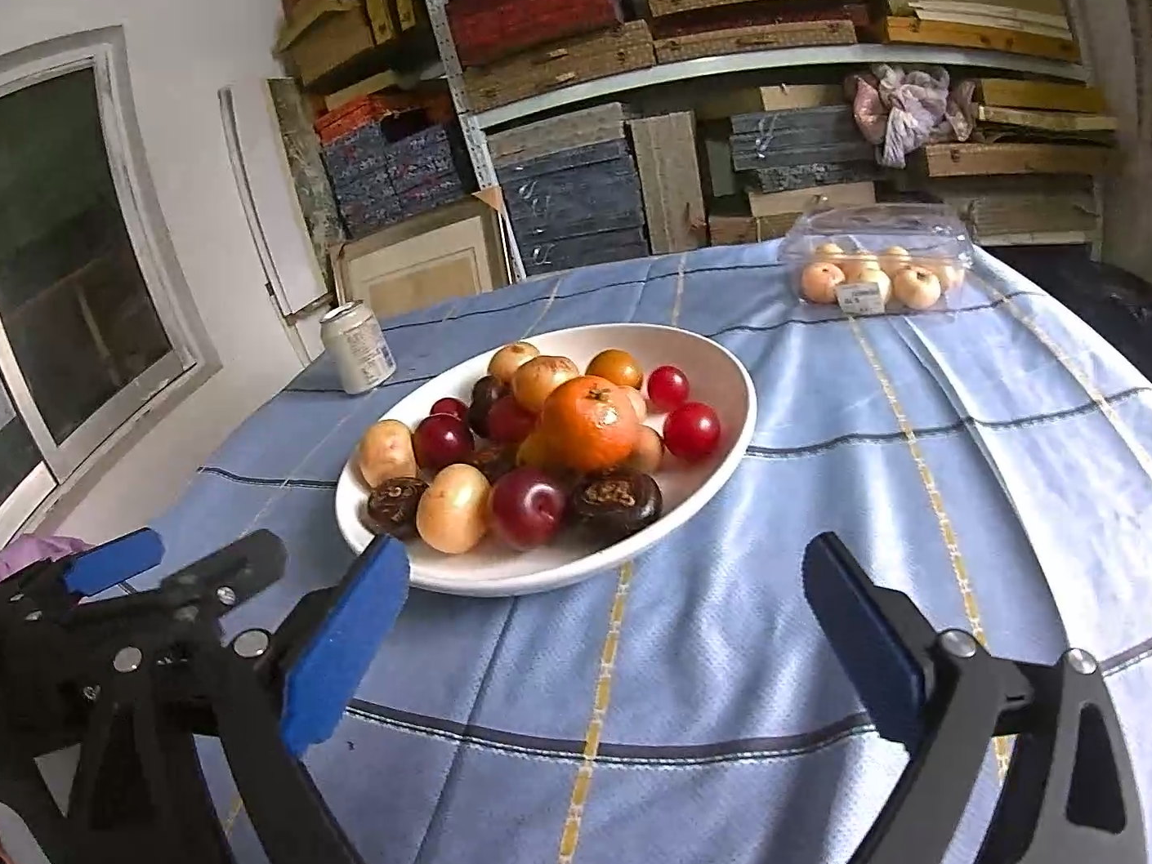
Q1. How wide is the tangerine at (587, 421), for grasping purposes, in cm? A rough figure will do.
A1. approx. 4 cm

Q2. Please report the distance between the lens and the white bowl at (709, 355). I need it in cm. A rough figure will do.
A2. approx. 32 cm

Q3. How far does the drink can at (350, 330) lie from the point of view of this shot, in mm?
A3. approx. 460 mm

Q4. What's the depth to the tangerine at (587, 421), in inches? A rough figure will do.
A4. approx. 9 in

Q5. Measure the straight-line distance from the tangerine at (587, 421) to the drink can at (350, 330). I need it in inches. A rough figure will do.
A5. approx. 14 in

